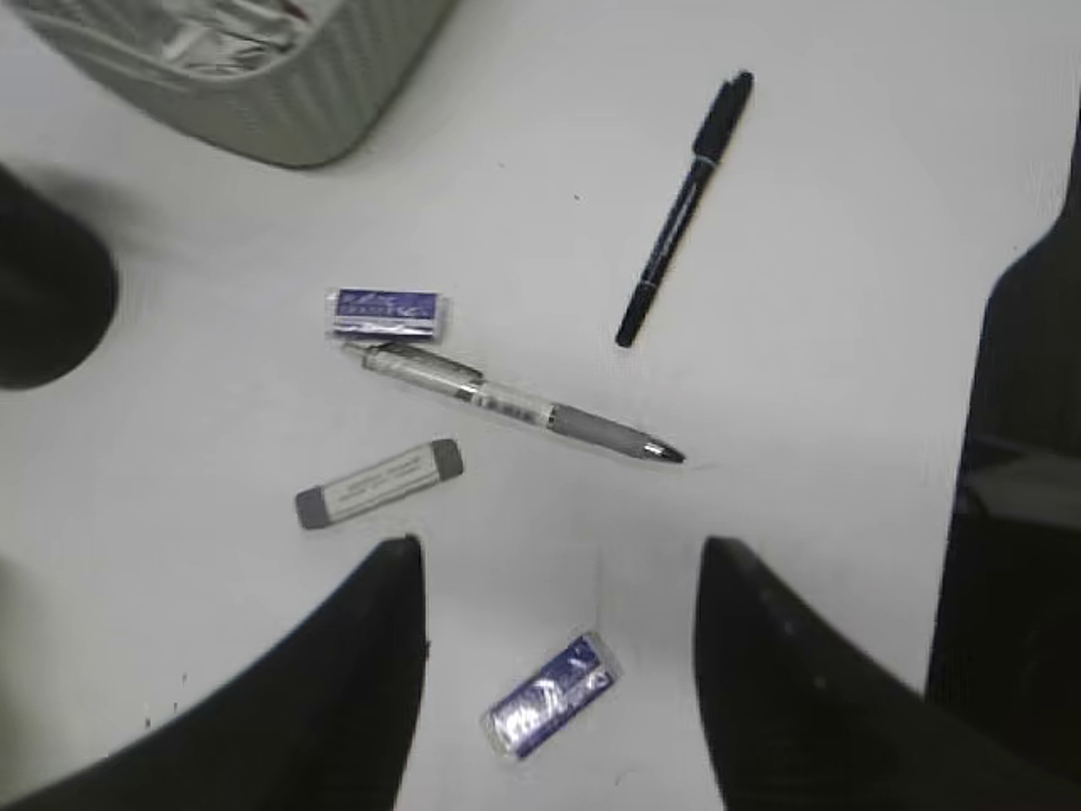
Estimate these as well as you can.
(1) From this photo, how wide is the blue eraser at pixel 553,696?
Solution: 2.0 cm
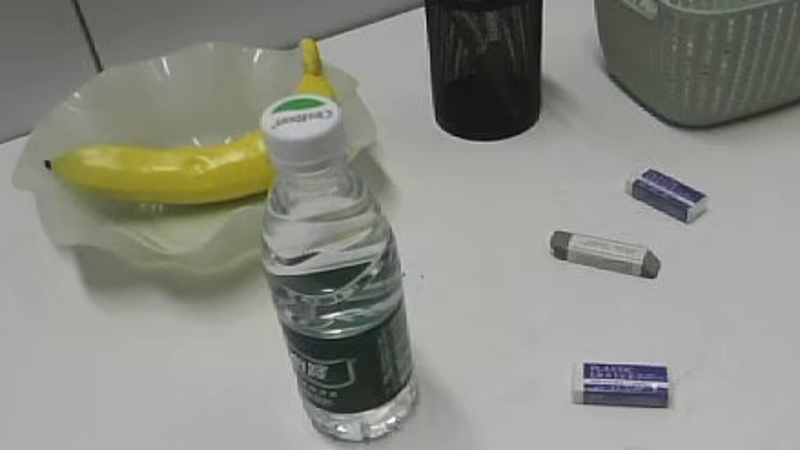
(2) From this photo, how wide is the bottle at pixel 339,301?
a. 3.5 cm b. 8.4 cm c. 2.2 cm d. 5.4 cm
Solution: d. 5.4 cm
